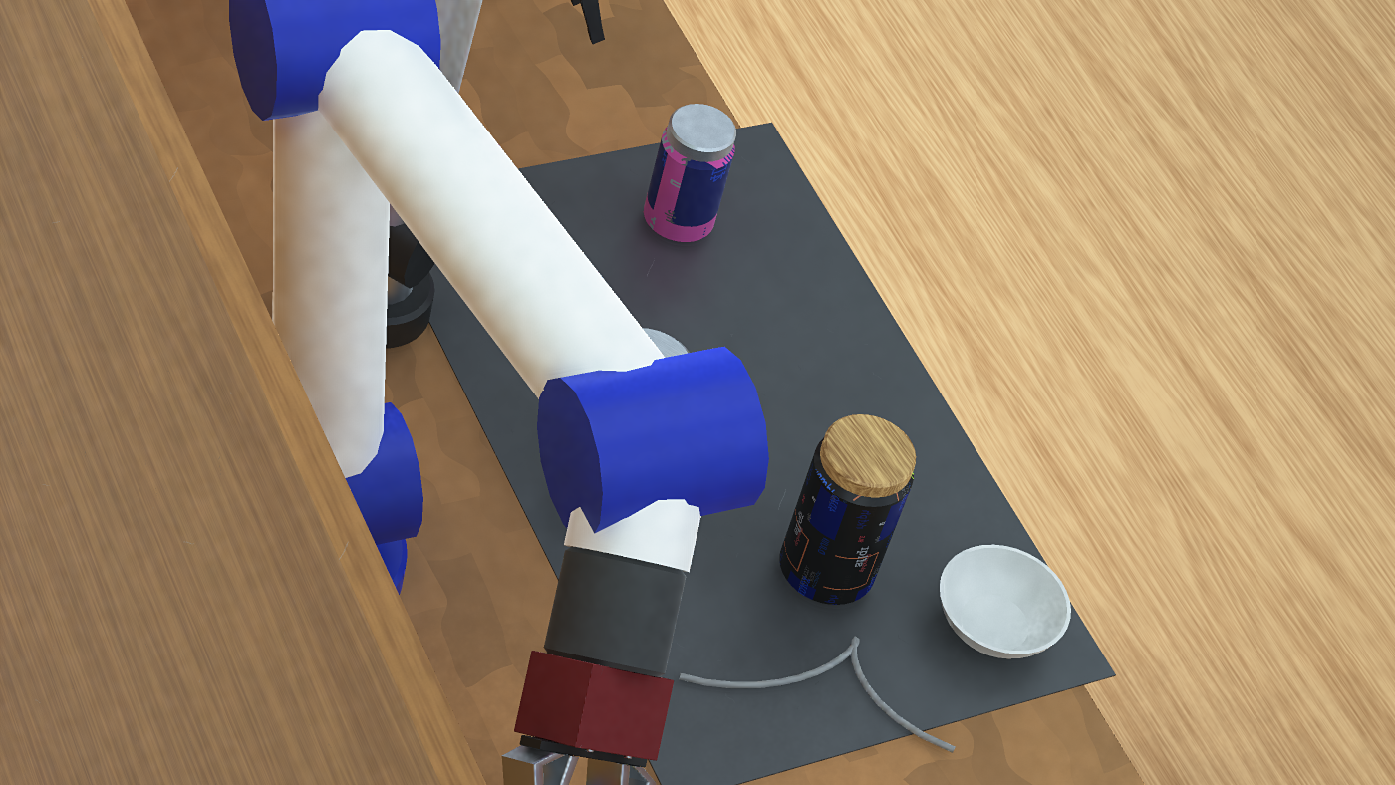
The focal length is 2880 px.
Tell me if the jar at [848, 509] is nearer to the camera than 500 centimeters. Reply YES or NO. -> YES
If I'm looking through this camera, how far away is the bowl at [1003, 601] (centimetres)? Leave out the unit. -> 219
Looking at this photo, would you say point [1001, 469] is nearer to the camera than point [785, 560]? Reply YES or NO. -> NO
am i right that point [1350, 512] is further from camera than point [258, 666]
Reply YES or NO. -> YES
